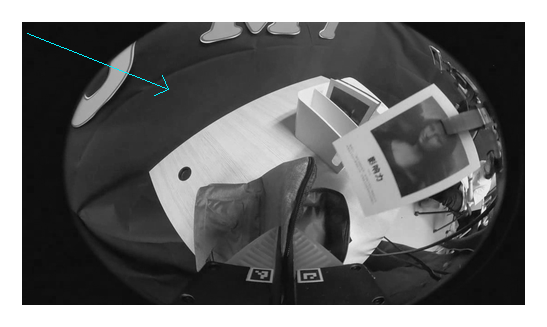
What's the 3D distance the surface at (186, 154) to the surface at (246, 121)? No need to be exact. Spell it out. Two hundred seventy-nine millimetres
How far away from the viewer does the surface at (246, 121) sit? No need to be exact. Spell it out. Five hundred sixty-seven millimetres
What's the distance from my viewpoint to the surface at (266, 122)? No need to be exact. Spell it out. Five hundred fifty-nine millimetres
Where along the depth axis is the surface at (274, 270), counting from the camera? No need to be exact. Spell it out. Sixty-four millimetres
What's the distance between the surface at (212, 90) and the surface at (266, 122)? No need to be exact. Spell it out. Two hundred fifty-eight millimetres
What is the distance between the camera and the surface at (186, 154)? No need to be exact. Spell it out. Four hundred ninety-three millimetres
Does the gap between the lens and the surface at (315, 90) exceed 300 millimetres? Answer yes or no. Yes
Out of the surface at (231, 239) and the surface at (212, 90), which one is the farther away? The surface at (212, 90)
